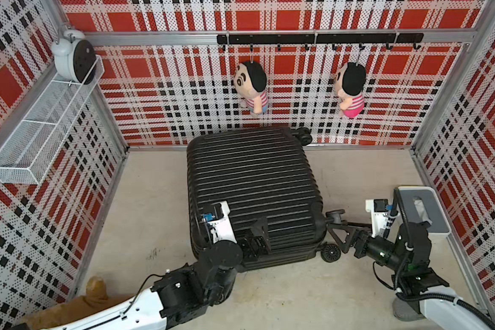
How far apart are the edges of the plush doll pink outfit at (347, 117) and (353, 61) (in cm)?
17.5
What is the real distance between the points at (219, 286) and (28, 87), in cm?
69.0
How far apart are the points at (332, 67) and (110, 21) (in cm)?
68.7
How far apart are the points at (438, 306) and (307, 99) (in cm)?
78.4
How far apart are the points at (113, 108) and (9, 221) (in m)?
0.55
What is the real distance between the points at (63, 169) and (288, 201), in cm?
66.1
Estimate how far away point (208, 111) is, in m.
1.17
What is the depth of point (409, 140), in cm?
125.8
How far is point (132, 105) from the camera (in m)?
1.13
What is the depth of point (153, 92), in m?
1.09
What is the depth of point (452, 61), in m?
1.00
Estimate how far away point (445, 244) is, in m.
0.97
